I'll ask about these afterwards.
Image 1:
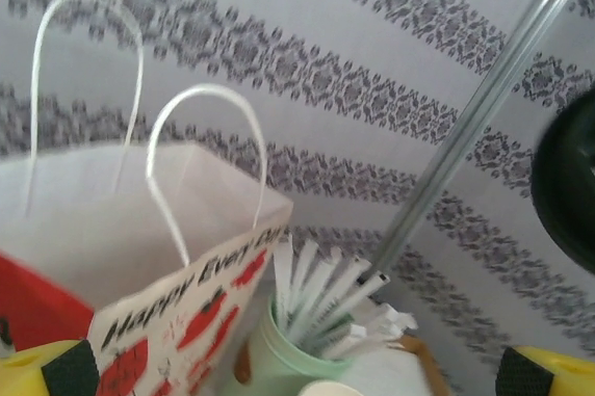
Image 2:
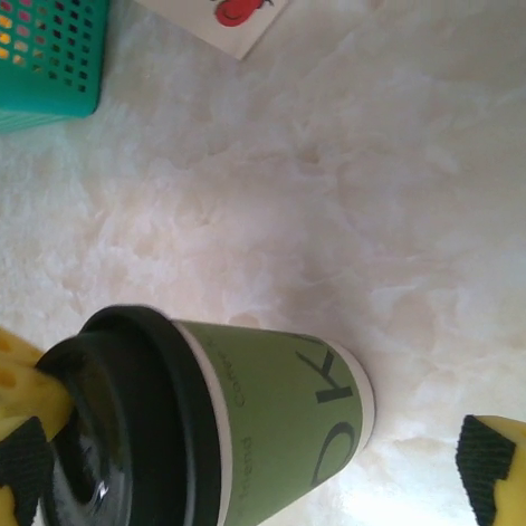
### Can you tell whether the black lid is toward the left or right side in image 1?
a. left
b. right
b

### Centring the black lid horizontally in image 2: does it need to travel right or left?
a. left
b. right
b

